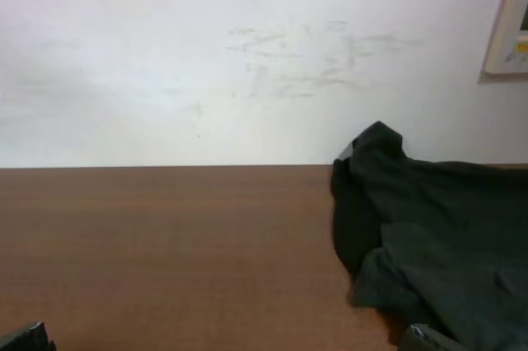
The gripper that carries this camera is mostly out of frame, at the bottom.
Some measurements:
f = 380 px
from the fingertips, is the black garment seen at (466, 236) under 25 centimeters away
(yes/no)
No
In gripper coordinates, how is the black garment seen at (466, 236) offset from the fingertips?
24.7 centimeters to the right, 11.7 centimeters down, 26.4 centimeters forward
